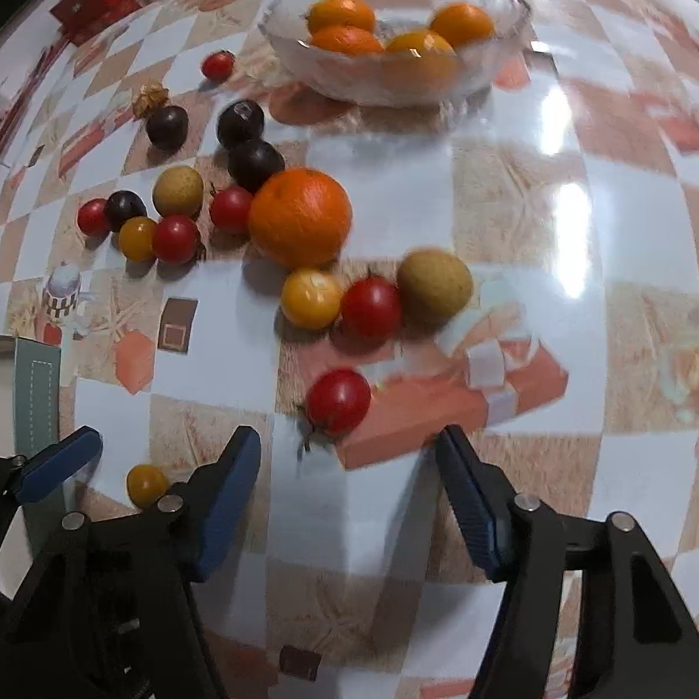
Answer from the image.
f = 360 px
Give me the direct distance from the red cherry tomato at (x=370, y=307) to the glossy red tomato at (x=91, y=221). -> ~170 mm
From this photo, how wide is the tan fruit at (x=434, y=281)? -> It measures about 24 mm.
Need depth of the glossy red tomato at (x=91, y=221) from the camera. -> Its depth is about 157 mm.
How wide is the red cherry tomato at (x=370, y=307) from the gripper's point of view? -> About 20 mm.
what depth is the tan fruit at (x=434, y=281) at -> Somewhere near 109 mm.
